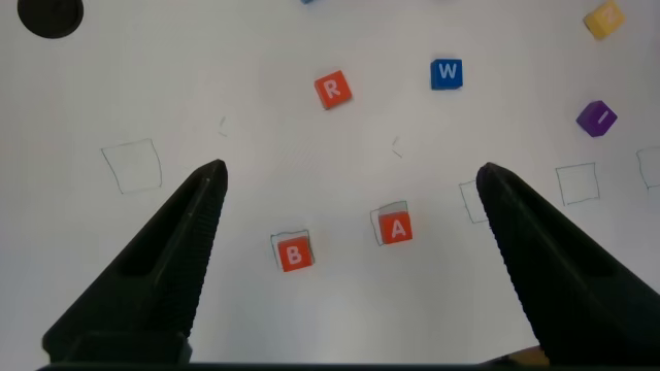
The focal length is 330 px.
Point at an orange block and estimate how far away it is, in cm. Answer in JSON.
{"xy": [333, 91], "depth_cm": 34.1}
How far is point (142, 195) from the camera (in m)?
0.34
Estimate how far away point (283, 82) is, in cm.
35.1
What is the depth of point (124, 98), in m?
0.33
